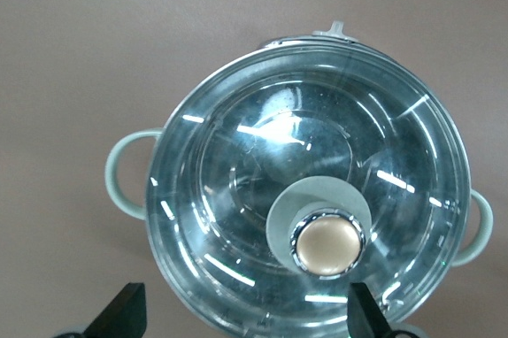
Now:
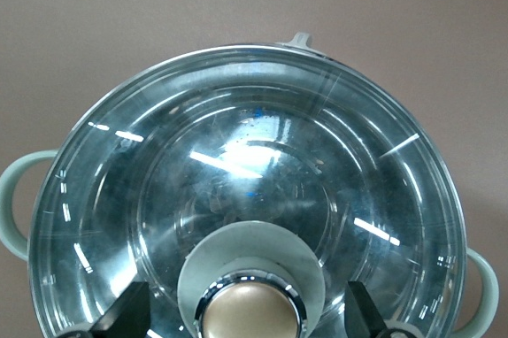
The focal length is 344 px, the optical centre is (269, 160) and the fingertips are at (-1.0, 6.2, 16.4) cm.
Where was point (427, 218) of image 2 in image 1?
[440, 167]
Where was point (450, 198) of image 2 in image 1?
[459, 149]
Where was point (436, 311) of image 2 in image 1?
[442, 246]
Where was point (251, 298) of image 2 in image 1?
[327, 227]
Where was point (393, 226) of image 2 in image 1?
[409, 176]
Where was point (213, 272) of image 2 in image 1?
[293, 214]
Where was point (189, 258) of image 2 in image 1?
[274, 206]
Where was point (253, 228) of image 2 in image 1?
[320, 181]
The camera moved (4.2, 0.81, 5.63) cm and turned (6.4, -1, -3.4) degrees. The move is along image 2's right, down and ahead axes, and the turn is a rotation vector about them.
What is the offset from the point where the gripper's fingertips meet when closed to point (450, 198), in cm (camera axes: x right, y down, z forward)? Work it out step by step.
Match in image 1: (459, 149)
Lens distortion: small, but there's too little parallax to triangulate reliably
Depth ≈ 17.9 cm
Right of the camera = (x - centre x) · depth / focal length = (450 - 269) · 17.9 / 344 = 9.4 cm
Down from the camera = (y - centre y) · depth / focal length = (198 - 160) · 17.9 / 344 = 2.0 cm
From the fingertips = (right, down, depth) - fingertips = (9.4, 2.0, 17.9) - (-1.0, 6.2, 16.4) = (10.4, -4.2, 1.5) cm
Between the fingers? no
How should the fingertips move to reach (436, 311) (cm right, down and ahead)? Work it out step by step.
Match in image 1: (442, 246)
Lens distortion: too large to triangulate
Depth ≈ 18.8 cm
Right of the camera ≈ 9.3 cm
Down from the camera ≈ 8.4 cm
From the fingertips = (right, down, depth) - fingertips = (9.3, 8.4, 18.8) - (-1.0, 6.2, 16.4) = (10.3, 2.2, 2.4) cm
Between the fingers? no
